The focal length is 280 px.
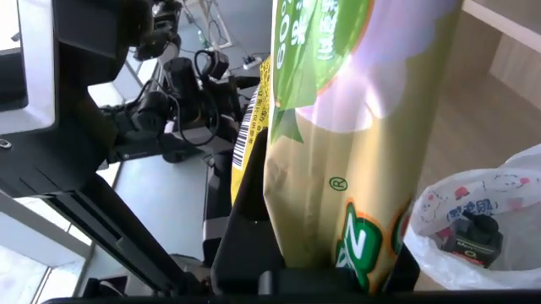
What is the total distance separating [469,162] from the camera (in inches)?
24.95

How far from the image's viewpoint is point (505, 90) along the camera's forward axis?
740mm

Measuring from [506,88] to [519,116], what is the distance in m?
0.099

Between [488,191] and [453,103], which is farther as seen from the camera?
[453,103]

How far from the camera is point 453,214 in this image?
49.9 cm

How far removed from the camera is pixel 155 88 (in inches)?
24.87

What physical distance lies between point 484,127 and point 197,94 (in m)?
0.712

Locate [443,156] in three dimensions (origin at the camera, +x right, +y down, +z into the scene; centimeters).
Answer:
(42.6, 1.4, 66.5)

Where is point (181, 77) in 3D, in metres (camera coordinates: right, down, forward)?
(-0.184, -0.156, 0.585)

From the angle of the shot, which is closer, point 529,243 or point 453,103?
point 529,243

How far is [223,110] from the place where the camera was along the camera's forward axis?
653 millimetres

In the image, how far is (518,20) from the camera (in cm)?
52.5

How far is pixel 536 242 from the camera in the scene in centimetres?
49.1

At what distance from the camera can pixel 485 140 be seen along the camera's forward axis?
0.662 metres

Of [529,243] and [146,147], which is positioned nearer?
[529,243]

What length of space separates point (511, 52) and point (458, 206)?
19.63 inches

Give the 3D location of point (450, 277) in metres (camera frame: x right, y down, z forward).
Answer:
(0.255, 0.178, 0.382)

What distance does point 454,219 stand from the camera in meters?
0.498

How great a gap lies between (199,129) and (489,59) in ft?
2.533

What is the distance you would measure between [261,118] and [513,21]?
26.32 inches

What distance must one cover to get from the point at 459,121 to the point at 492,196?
292 mm
